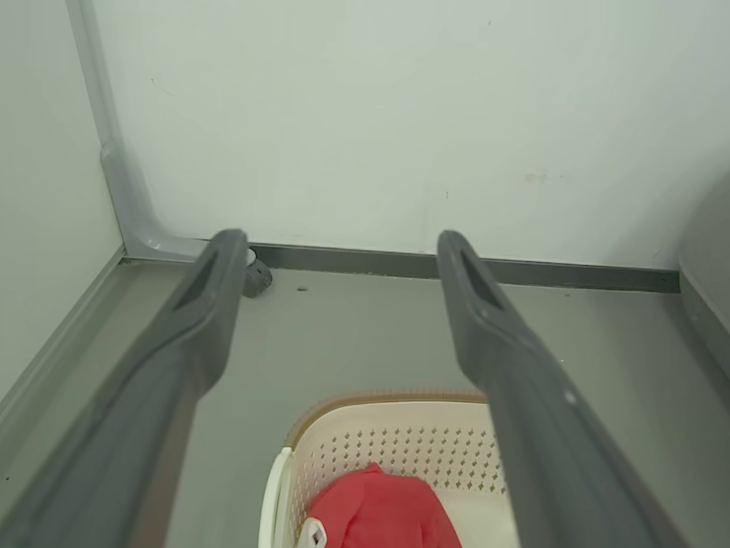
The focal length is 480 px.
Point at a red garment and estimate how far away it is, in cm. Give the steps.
Pixel: (377, 509)
Edge pixels: (308, 512), (445, 512)
Apparent size = 445 - 308 = 137 px
Actual size: about 13.5 cm
Distance from the camera = focal length * actual size / apparent size = 480 * 13.5 / 137 = 47.3 cm
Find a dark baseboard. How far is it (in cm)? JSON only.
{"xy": [281, 257], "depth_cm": 81.7}
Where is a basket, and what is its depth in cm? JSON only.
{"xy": [421, 432], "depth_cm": 48.7}
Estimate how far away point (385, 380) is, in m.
0.655
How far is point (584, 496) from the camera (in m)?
0.061
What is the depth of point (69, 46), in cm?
58.1
